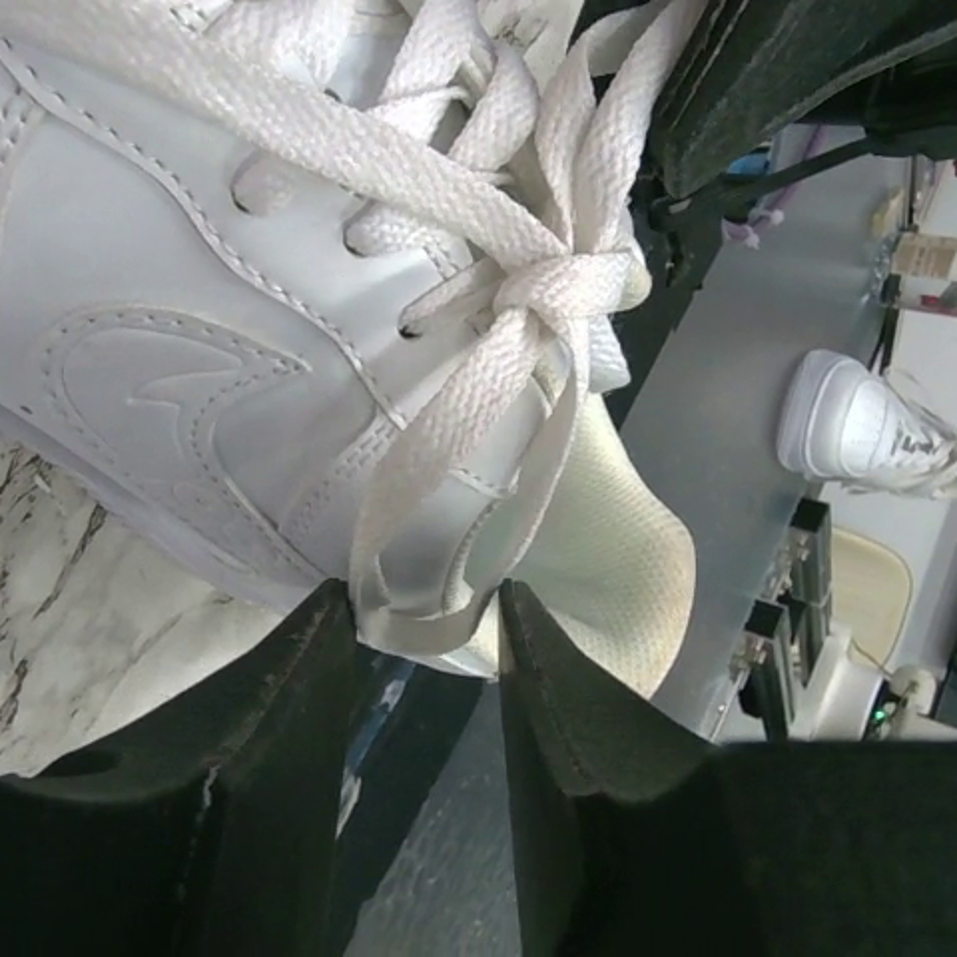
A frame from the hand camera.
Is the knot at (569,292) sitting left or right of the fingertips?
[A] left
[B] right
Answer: B
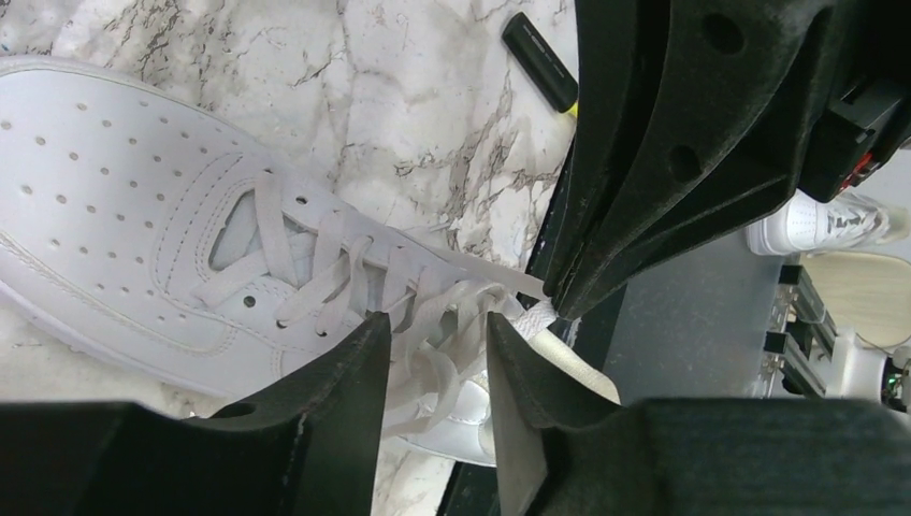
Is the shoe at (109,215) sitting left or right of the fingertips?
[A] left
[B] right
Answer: A
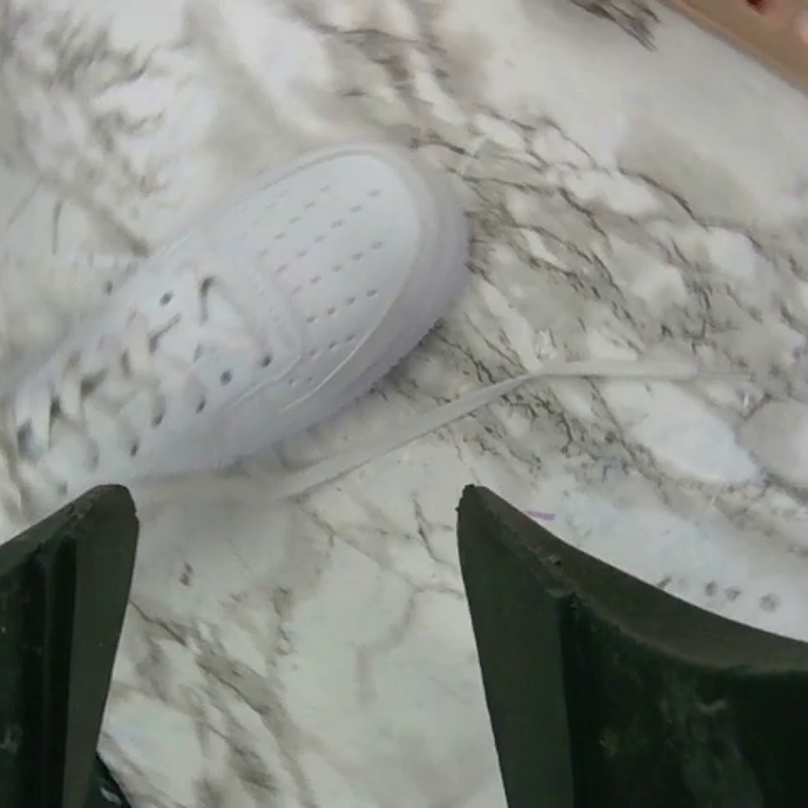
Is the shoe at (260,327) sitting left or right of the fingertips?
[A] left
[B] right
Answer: A
